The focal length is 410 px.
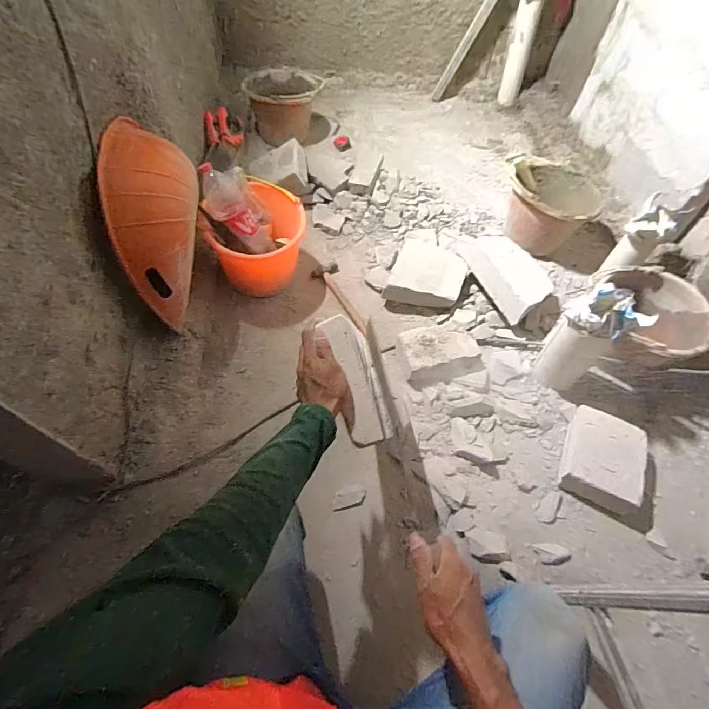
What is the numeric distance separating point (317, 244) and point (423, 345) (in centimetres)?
53.4

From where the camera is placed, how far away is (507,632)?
21.02 inches

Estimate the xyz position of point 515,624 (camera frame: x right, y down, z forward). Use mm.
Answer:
(213, 358, 540)

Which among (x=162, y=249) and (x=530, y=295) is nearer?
(x=162, y=249)

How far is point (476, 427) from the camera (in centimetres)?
101.7

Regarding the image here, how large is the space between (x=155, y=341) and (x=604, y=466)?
107.8 cm

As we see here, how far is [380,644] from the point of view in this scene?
762 millimetres

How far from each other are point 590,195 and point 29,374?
1499 millimetres

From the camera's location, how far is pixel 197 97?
4.536 ft

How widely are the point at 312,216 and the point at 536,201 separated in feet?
2.34

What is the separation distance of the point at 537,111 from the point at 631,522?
67.93 inches

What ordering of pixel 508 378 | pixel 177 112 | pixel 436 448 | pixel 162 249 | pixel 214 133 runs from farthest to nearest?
pixel 214 133
pixel 177 112
pixel 508 378
pixel 436 448
pixel 162 249

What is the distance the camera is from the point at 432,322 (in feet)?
3.84

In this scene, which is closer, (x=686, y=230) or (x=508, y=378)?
(x=508, y=378)

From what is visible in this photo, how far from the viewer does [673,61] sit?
120.5cm

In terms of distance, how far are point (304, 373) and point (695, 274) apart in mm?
1308

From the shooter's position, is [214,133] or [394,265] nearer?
[394,265]

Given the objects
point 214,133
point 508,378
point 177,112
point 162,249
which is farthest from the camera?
point 214,133

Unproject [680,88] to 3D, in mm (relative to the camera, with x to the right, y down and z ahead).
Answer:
(948, -775, 1190)

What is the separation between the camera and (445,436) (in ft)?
3.31

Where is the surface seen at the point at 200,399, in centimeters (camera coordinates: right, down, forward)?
(-37.9, 11.1, 100.3)

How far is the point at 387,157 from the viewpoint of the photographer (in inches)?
64.51

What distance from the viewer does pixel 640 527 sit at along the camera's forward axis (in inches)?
35.48
